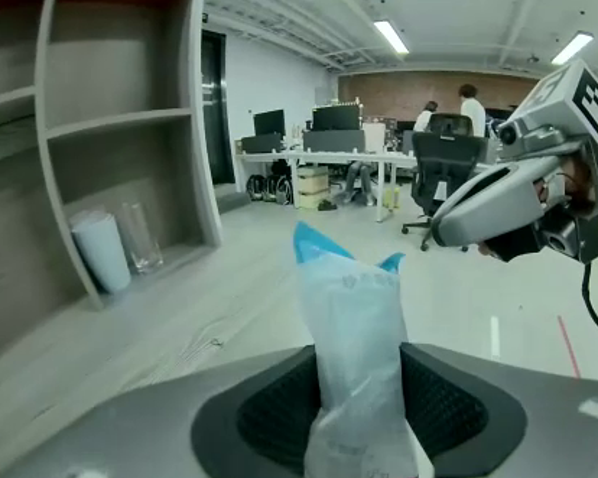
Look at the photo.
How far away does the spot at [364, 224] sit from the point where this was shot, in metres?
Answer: Approx. 2.33 m
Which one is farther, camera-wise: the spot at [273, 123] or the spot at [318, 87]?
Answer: The spot at [318, 87]
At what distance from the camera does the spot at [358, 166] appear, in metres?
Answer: Approx. 2.98 m
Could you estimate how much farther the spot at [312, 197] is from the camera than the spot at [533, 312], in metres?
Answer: Approx. 2.08 m
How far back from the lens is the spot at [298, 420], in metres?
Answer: Approx. 0.07 m
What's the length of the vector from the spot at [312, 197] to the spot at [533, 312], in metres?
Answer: Approx. 2.67 m
